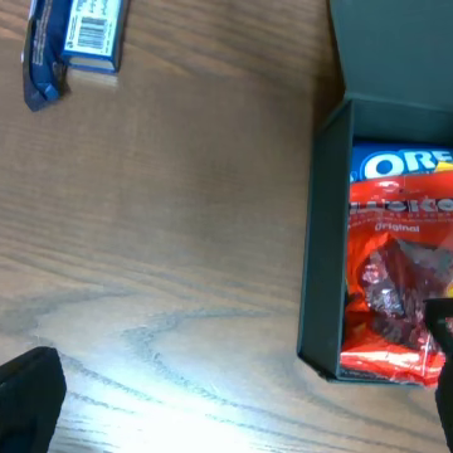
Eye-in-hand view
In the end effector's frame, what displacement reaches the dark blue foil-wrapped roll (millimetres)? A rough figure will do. The arm brings its fingertips to the dark blue foil-wrapped roll by translating the gripper 149 millimeters to the left, 46 millimeters up and 248 millimeters forward.
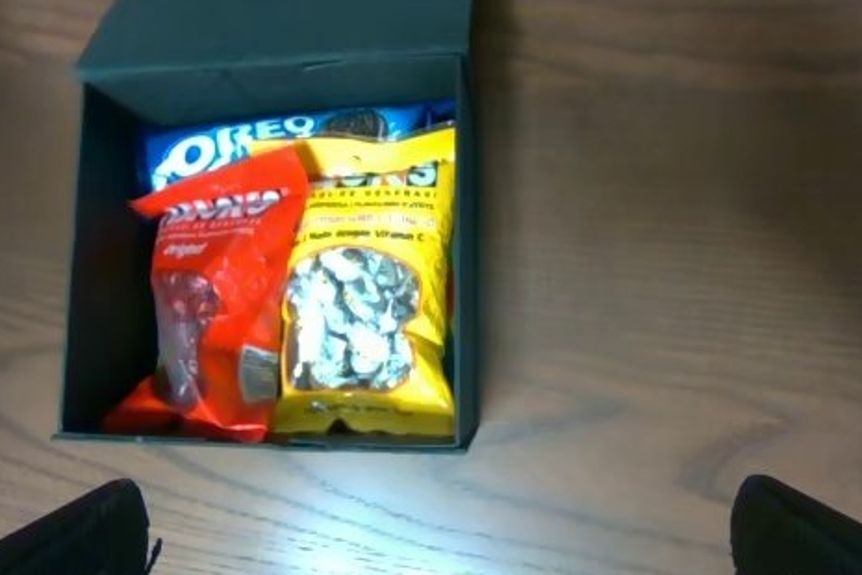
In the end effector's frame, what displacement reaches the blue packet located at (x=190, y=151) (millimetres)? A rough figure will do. The arm brings its fingertips to the blue packet located at (x=190, y=151) by translating the gripper 134 millimeters to the left, 11 millimeters up and 262 millimeters forward.
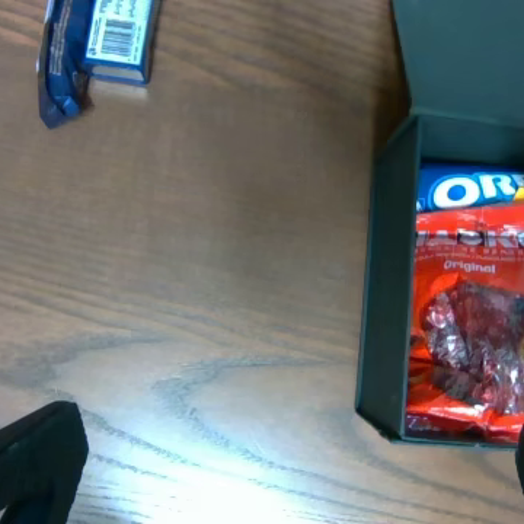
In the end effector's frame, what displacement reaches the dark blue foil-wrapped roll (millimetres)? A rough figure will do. The arm brings its fingertips to the dark blue foil-wrapped roll by translating the gripper 149 millimeters to the left, 49 millimeters up and 249 millimeters forward.
